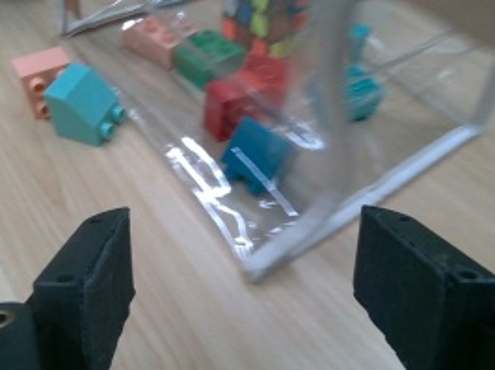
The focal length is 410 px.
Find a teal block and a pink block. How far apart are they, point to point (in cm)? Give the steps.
Teal block: pixel (88, 112), depth ≈ 22.7 cm
Pink block: pixel (38, 66), depth ≈ 23.5 cm
Difference across the image ≈ 4.3 cm
Depth difference = 23.5 - 22.7 = 0.8 cm
Straight-line distance = √(difference across the image² + depth difference²) = √(4.3² + 0.8²) = 4.4 cm
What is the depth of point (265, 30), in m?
0.28
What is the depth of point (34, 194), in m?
0.22
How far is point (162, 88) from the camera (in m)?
0.28
